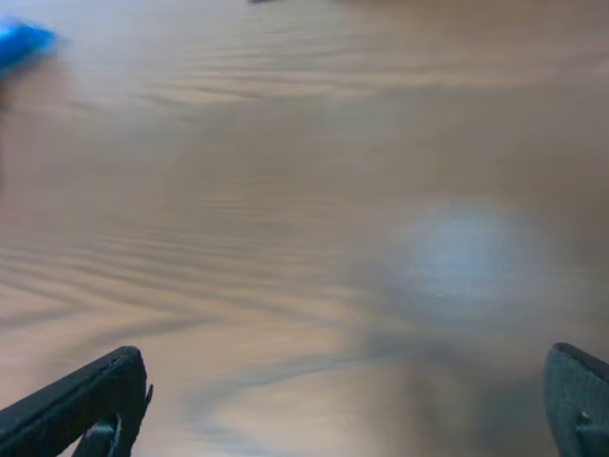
How far away from the viewer does point [86, 18] sit (inches)? A rough figure will do.
~20 inches
How far away from the viewer does point [100, 333] sit (inches)? A rough figure will do.
~10 inches
How far away from the viewer does point [294, 62] sit (inches)? A rough figure will do.
~13 inches
How far away from the viewer does point [485, 174] sit (inches)? A rough figure will do.
~9 inches
How far away from the viewer does point [188, 251] sit (inches)? A rough figure will do.
~10 inches
How far away from the viewer does point [561, 164] sit (inches)? A rough figure will do.
~9 inches
